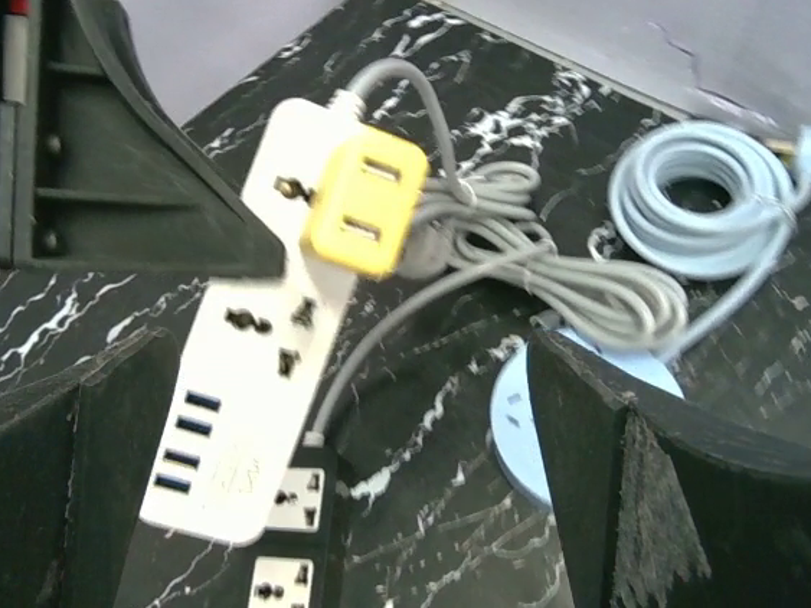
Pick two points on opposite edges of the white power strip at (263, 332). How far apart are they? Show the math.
Real size ≈ 15.9 cm
Opposite edges: (191, 534), (342, 113)
Size in pixels = √((342 − 191)² + (534 − 113)²) = 447 px
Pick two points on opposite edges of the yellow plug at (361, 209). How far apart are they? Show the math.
Real size ≈ 4.0 cm
Opposite edges: (343, 265), (388, 132)
Size in pixels = √((388 − 343)² + (265 − 132)²) = 140 px
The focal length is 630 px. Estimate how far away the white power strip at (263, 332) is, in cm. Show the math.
Depth = focal length × real size ÷ size in pixels = 630 × 15.9 ÷ 447 = 22.4 cm
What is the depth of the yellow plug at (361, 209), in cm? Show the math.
Depth = focal length × real size ÷ size in pixels = 630 × 4.0 ÷ 140 = 18.0 cm
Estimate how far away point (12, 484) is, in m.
0.082
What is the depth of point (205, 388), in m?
0.220
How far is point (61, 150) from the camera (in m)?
0.196
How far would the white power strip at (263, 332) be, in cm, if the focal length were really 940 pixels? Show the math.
Depth = focal length × real size ÷ size in pixels = 940 × 15.9 ÷ 447 = 33.4 cm
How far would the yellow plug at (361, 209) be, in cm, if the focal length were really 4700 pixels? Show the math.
Depth = focal length × real size ÷ size in pixels = 4700 × 4.0 ÷ 140 = 134.3 cm
